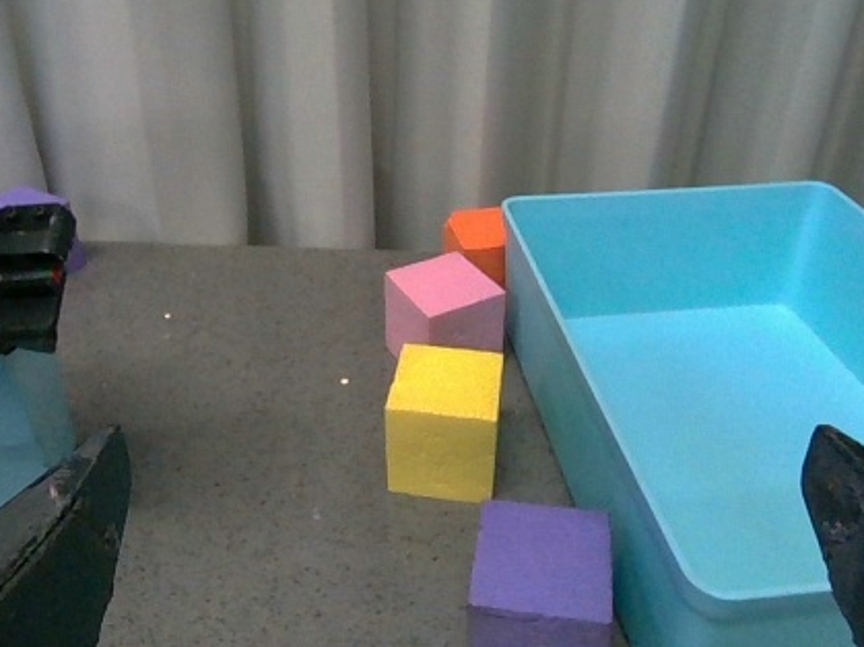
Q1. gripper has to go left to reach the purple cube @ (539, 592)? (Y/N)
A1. N

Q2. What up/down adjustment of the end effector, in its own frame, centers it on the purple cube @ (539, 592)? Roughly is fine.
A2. 21 cm down

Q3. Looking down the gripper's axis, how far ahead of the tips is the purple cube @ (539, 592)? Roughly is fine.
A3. 15 cm

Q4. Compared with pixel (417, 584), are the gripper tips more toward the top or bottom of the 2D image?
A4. top

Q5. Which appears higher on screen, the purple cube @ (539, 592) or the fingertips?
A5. the fingertips

